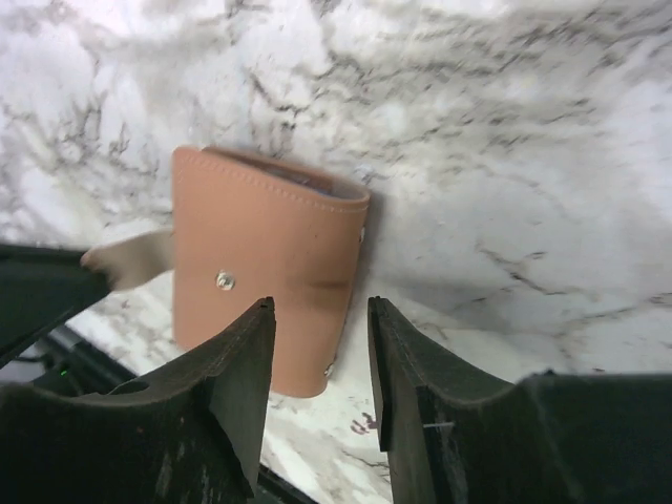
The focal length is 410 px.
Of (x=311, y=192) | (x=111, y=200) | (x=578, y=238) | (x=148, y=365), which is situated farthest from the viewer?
(x=148, y=365)

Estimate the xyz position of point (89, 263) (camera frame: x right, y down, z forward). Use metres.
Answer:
(-0.100, 0.003, 0.163)

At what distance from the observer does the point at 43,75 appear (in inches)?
10.43

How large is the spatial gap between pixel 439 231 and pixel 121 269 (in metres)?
0.130

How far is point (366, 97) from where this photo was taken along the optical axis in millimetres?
141

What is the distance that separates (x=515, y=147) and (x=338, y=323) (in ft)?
0.312

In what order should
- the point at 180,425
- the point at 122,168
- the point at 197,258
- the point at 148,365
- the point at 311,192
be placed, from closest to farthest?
the point at 180,425 → the point at 311,192 → the point at 197,258 → the point at 122,168 → the point at 148,365

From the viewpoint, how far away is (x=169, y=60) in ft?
0.628

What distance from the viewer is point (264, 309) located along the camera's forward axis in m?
0.138

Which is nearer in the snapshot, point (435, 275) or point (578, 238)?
point (578, 238)

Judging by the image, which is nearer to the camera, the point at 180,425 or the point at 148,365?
the point at 180,425

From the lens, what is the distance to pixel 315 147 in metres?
0.162

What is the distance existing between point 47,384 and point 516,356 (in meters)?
0.464

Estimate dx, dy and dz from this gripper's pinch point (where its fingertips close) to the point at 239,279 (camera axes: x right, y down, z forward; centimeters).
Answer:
(-3.6, -0.9, 2.5)

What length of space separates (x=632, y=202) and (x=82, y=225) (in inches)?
13.49

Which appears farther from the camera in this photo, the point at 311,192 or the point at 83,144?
the point at 83,144

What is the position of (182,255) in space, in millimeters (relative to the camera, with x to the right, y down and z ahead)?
(-69, 0, 181)

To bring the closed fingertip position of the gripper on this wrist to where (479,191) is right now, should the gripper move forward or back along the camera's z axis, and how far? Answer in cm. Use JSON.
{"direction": "back", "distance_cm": 1.8}

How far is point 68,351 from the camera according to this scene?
43.4 cm

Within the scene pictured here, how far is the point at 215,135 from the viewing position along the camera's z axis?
0.629 feet

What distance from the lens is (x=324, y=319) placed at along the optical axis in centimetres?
16.9

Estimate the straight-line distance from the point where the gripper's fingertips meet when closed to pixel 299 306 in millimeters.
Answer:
23

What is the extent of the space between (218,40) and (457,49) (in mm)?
103

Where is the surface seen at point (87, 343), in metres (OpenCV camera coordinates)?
(-0.254, 0.090, 0.411)

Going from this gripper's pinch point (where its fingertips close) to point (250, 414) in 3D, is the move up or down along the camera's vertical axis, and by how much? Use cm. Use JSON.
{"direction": "down", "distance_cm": 2.6}

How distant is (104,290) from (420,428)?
0.470 feet

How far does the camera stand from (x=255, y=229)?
0.159 m
